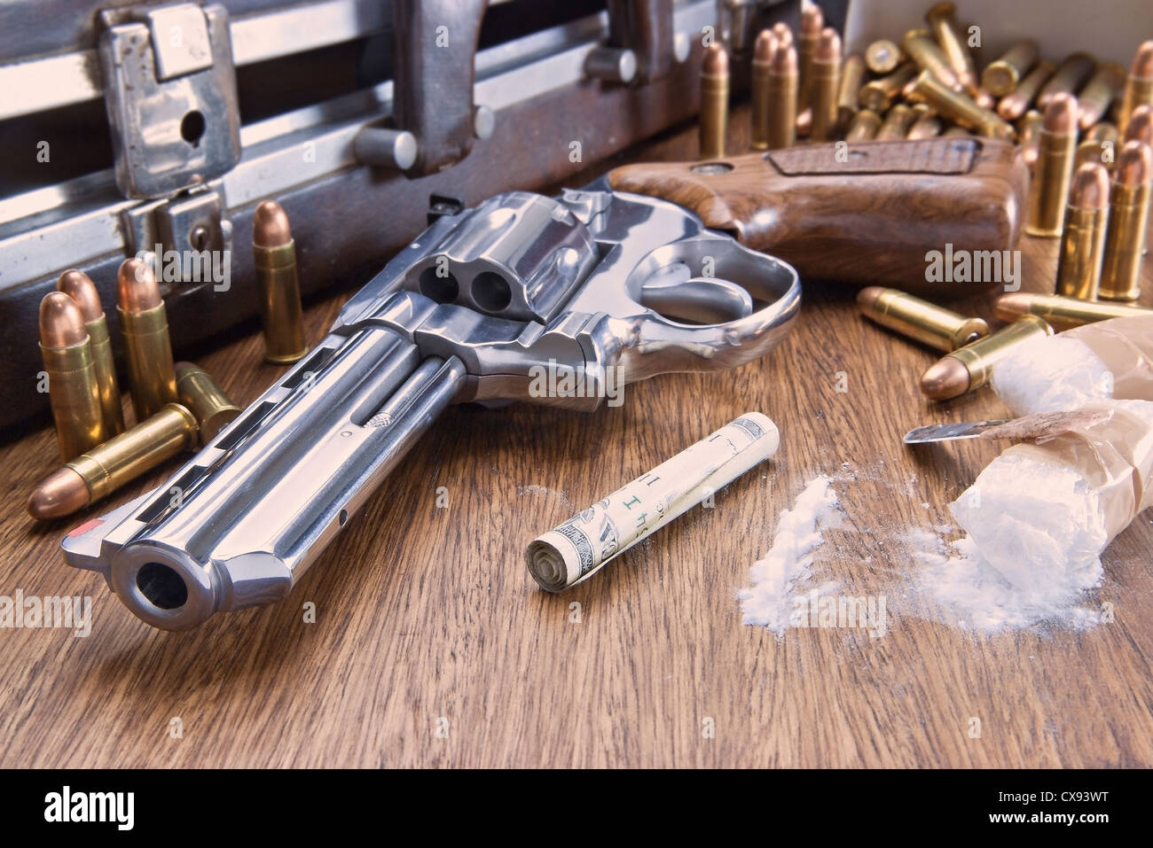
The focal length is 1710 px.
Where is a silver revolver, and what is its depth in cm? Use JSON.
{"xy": [437, 359], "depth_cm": 38.2}
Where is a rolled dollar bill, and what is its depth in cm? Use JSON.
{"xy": [648, 502], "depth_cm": 36.1}
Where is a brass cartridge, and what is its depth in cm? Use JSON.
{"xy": [114, 463], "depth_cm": 37.5}
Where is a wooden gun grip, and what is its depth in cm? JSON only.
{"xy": [854, 204], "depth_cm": 45.0}
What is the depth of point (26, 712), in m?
0.319
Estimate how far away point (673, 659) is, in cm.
33.0
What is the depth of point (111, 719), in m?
0.317
